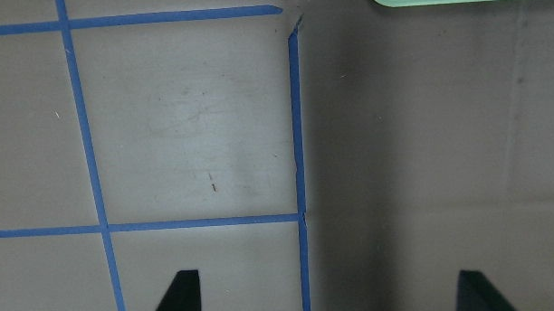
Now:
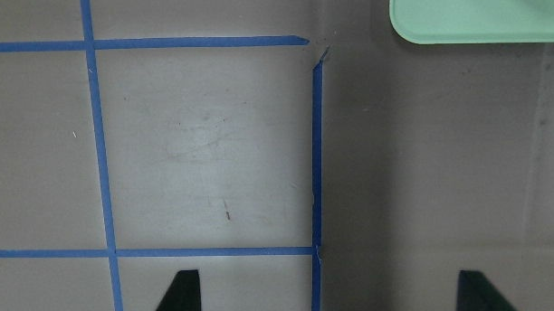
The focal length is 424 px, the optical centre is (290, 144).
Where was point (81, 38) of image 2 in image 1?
[56, 18]
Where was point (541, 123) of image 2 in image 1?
[519, 81]
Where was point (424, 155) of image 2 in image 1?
[403, 119]
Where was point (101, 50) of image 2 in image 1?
[77, 29]
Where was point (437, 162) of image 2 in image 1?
[417, 125]
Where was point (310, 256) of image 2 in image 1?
[295, 222]
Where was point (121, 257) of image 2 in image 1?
[114, 232]
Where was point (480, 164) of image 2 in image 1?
[459, 125]
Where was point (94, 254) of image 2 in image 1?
[87, 230]
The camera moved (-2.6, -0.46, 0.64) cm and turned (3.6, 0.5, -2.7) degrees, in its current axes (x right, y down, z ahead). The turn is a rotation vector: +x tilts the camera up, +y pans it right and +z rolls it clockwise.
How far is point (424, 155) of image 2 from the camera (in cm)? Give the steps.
Match in image 1: (403, 119)
Lens distortion: small
With the camera's turn undone = (403, 119) rotated by (-3.6, -0.5, 2.7) degrees = (399, 151)
Shift in x = 399 - 424 = -25 px
Pixels from centre = 399 - 290 = 109 px
Depth = (focal length * move right - pixels from centre * move ahead) / shift = (424 * (-2.6) - 109 * 0.64) / (-25) = (-1102.4 - 69.76) / (-25) = -1172.16 / (-25) = 46.9 cm
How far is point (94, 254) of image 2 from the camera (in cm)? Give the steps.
Match in image 1: (87, 230)
Lens distortion: small
With the camera's turn undone = (87, 230) rotated by (-3.6, -0.5, 2.7) degrees = (75, 249)
Shift in x = 75 - 94 = -19 px
Pixels from centre = 75 - 290 = -215 px
Depth = (focal length * move right - pixels from centre * move ahead) / shift = (424 * (-2.6) - (-215) * 0.64) / (-19) = (-1102.4 - (-137.6)) / (-19) = -964.8 / (-19) = 50.8 cm
